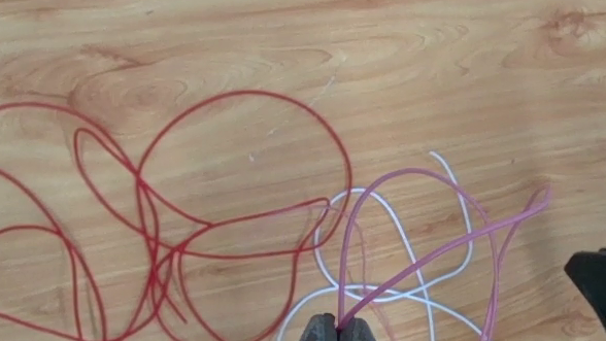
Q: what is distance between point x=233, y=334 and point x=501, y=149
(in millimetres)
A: About 203 mm apart.
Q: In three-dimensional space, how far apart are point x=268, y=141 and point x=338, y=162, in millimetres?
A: roughly 43 mm
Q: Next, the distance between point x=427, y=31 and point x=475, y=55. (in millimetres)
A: Straight line: 35 mm.
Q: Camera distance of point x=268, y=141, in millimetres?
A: Close to 392 mm.
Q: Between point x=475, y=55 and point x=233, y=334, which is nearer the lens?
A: The closer one is point x=233, y=334.
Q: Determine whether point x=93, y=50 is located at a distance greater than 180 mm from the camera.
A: Yes
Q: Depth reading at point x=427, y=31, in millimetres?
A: 431 mm, roughly.
